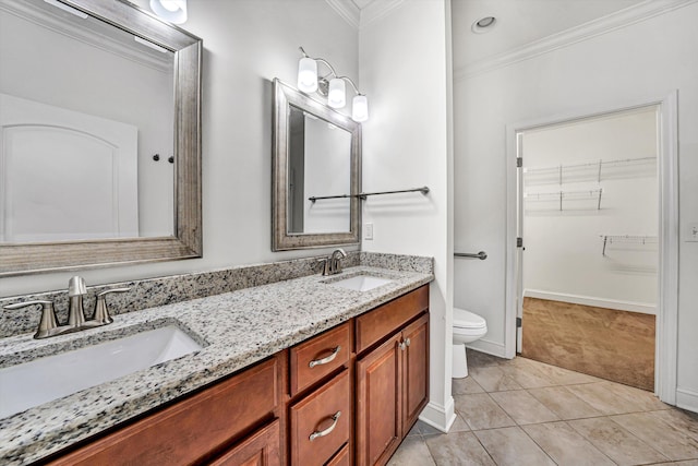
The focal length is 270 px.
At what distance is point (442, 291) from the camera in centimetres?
156

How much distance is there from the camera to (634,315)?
10.6ft

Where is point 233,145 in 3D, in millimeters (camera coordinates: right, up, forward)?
(-524, 397, 1220)

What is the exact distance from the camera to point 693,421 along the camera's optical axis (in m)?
1.56

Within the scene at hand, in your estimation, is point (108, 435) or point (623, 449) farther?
point (623, 449)

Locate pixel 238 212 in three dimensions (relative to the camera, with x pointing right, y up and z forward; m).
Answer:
(-0.51, 0.10, 1.24)

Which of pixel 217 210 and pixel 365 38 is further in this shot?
pixel 365 38

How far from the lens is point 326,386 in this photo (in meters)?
0.89

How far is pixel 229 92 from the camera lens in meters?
1.21

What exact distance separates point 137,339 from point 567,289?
4.73 metres

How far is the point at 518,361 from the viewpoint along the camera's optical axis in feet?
7.40

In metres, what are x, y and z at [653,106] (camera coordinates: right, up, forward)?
(2.08, 0.86, 1.82)

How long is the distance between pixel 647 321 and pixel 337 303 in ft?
13.4

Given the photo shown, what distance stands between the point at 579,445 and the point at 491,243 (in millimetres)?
1422

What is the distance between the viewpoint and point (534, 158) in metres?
3.89

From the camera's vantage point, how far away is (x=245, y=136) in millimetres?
1264

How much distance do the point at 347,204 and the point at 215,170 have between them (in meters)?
0.89

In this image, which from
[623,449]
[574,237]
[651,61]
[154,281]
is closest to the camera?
[154,281]

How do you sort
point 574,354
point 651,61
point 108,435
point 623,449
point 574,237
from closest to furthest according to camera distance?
point 108,435 < point 623,449 < point 651,61 < point 574,354 < point 574,237

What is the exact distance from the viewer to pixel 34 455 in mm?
373

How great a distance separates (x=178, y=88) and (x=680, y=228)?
2.89m

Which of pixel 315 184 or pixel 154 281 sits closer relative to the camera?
pixel 154 281

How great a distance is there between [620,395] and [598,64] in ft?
7.72
